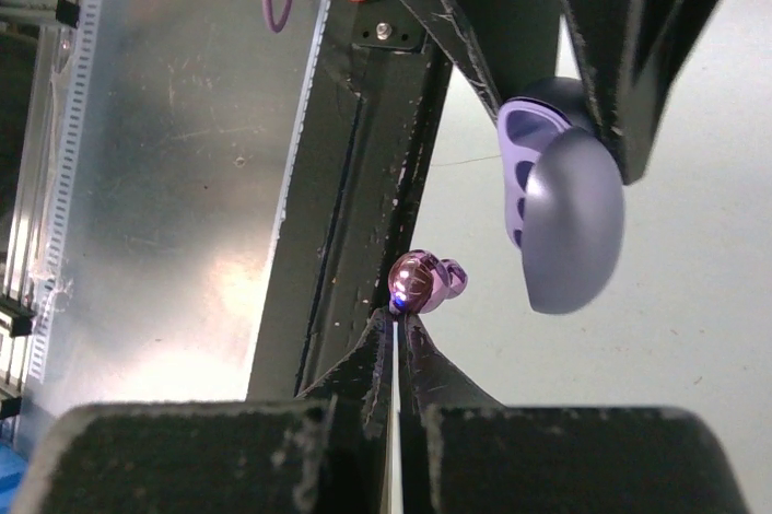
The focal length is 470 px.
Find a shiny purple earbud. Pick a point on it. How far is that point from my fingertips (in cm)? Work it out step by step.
Where the fingertips would meet: at (398, 318), depth ≈ 14.9 cm
Shiny purple earbud: at (425, 279), depth ≈ 13.4 cm
Forward = object depth - fingertip depth = 13.4 - 14.9 = -1.5 cm
Right of the fingertips ≈ 0.8 cm
Down from the fingertips ≈ -1.3 cm
Straight-line distance = √(forward² + right² + down²) = √((-1.5)² + 0.8² + (-1.3)²) = 2.1 cm
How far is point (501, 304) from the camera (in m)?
0.39
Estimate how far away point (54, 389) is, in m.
0.64
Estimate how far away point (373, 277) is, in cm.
43.9
